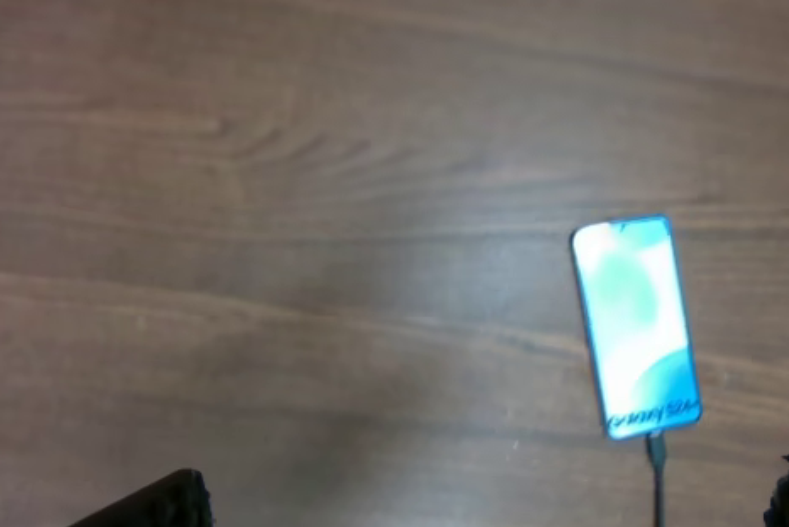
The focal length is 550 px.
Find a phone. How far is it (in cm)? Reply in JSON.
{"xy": [623, 248], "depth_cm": 40.4}
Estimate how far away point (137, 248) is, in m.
0.37
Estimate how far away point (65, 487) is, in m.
0.36
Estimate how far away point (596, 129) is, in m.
0.41
